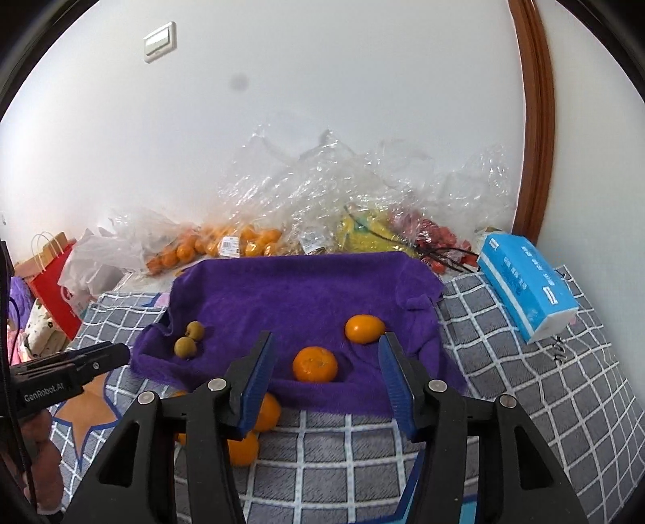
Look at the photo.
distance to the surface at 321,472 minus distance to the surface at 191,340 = -4.2 inches.
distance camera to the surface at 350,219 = 15.4 inches.
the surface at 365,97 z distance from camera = 14.3 inches.
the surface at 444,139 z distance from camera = 15.5 inches.
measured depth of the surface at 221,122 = 15.3 inches.
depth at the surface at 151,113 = 14.1 inches.
